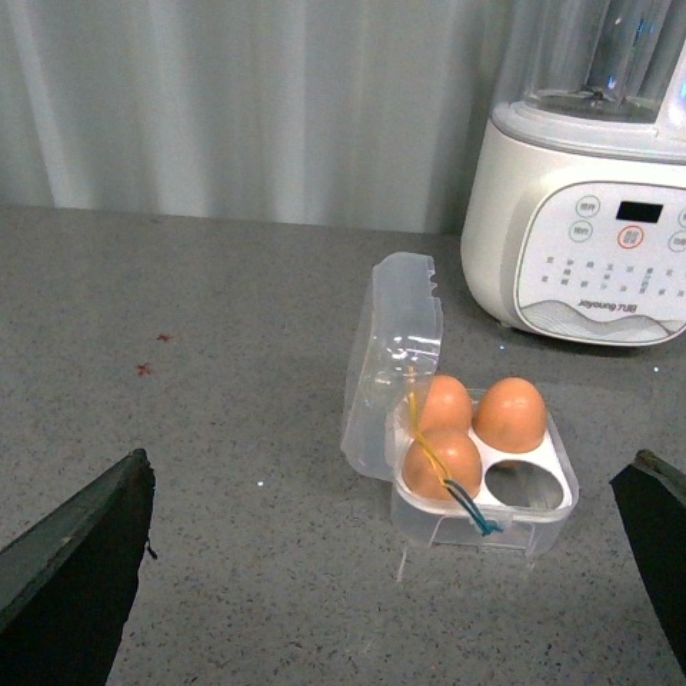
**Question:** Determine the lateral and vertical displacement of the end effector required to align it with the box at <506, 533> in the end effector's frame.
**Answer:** 8.3 cm to the right / 16.6 cm down

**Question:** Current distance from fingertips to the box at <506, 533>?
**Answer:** 23.0 cm

